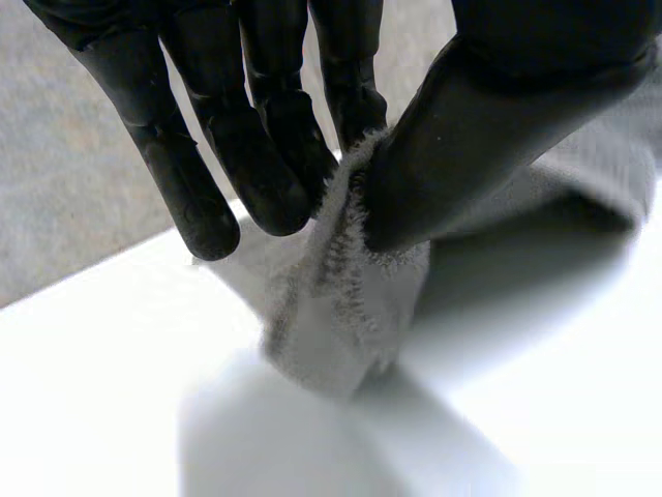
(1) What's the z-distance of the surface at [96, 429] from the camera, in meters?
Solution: Approximately 0.242 meters
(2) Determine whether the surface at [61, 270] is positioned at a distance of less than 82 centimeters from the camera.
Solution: Yep
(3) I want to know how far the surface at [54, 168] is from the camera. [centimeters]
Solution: Approximately 47.7 centimeters
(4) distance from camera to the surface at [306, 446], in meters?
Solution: Approximately 0.211 meters
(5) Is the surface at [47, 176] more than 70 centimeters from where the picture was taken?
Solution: Nope
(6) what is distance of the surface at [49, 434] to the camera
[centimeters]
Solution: Approximately 25.0 centimeters
